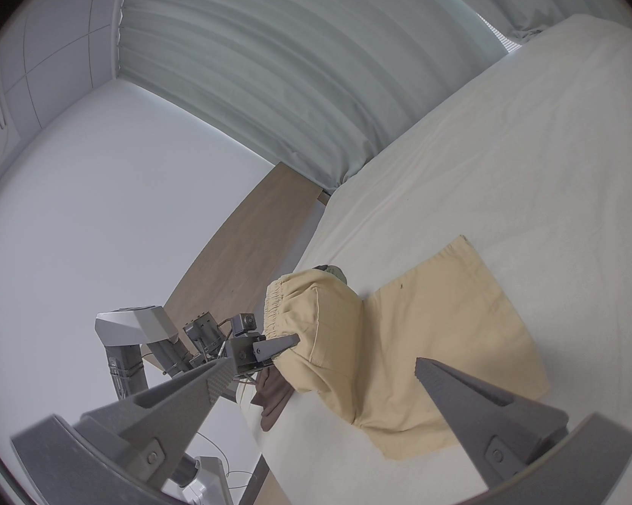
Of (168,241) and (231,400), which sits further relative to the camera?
(168,241)

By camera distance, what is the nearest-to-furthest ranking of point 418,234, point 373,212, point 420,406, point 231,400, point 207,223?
point 420,406
point 418,234
point 373,212
point 231,400
point 207,223

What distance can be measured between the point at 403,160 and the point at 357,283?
559mm

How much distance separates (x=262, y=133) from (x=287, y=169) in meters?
0.322

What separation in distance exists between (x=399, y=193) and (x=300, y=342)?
52.6 centimetres

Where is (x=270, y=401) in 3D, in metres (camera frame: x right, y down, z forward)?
(-0.127, 0.400, 0.442)

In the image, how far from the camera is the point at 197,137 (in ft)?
3.996

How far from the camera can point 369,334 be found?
336 mm

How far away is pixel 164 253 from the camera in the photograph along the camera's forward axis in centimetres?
89.3

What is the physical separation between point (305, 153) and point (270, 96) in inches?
17.65

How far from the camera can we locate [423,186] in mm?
474

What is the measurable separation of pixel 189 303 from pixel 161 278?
0.203 m

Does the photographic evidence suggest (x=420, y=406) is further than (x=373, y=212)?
No

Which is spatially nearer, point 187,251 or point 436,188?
point 436,188

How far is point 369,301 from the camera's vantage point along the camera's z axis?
374mm

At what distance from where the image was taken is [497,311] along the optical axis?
0.564ft

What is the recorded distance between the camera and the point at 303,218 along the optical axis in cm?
132.0

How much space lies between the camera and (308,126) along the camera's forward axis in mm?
1148

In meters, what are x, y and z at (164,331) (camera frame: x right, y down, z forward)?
(-0.268, 0.134, 0.278)

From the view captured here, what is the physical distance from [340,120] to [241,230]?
86.8cm

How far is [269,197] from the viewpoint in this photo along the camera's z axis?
4.147 feet

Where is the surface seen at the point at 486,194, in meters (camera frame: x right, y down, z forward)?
(0.302, -0.108, 0.273)

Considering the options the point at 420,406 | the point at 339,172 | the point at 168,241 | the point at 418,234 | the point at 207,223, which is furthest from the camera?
the point at 339,172
